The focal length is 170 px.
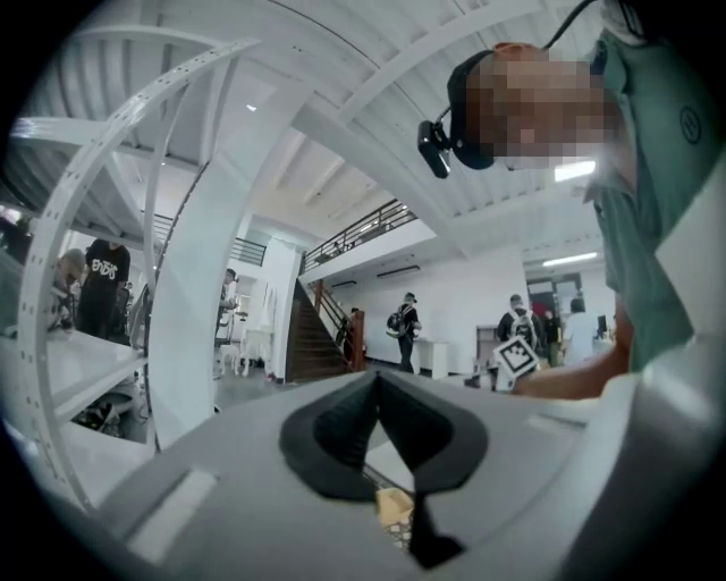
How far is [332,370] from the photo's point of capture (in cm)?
310.7

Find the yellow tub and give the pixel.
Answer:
(394, 505)

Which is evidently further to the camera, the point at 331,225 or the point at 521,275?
the point at 331,225

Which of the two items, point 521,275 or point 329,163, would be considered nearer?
point 521,275

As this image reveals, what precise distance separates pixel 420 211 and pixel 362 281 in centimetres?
368.3

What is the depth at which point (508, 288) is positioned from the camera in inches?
112.70

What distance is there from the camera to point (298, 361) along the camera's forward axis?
114.01 inches

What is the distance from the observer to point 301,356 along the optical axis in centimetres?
304.4

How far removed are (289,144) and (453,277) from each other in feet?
21.935

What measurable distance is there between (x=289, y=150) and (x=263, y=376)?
22.676 feet

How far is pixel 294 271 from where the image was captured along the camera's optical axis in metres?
2.765

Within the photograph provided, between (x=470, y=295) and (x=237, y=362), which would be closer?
(x=237, y=362)

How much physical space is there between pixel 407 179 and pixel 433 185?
1.621 feet

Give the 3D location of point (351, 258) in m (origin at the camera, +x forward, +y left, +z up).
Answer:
(4.222, 0.430, 0.769)

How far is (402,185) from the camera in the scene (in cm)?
169.1

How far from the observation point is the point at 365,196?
21.859 feet

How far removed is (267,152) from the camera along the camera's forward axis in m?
0.643

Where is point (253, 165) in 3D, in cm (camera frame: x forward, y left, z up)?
(59.9, 53.0, 57.3)
